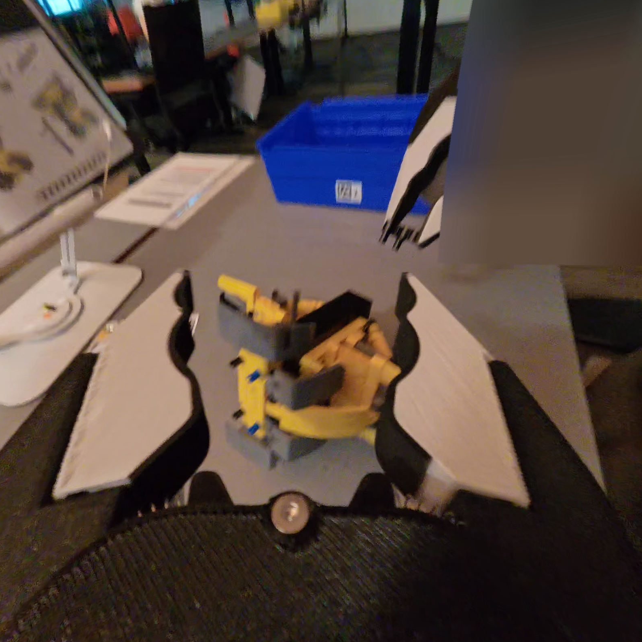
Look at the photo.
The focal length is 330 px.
measured depth of the grey table at <307, 251> (cm) ... 46.0
measured depth of pixel <121, 47> (cm) ... 189.2
measured depth of the paper sheet at <176, 183> (cm) ... 65.1
measured depth of the white stand at <34, 330> (cm) ... 37.8
measured depth of the blue bin at <336, 154> (cm) ... 44.8
